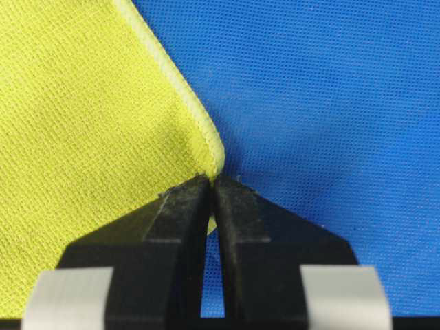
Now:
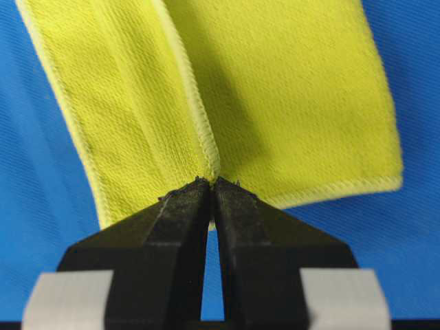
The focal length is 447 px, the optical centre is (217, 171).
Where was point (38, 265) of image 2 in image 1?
out of view
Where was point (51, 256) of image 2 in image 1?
out of view
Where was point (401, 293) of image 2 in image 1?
out of view
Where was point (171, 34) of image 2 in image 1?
out of view
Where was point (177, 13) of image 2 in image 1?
out of view
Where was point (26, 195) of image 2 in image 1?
out of view
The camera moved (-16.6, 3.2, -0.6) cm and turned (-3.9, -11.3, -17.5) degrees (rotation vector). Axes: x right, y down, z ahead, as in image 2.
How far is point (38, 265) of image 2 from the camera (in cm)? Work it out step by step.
Match in image 1: out of view, so can't triangulate
Depth by eye: about 22.0 cm
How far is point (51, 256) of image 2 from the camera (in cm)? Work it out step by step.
Match in image 1: out of view, so can't triangulate
Depth by eye: about 21.8 cm
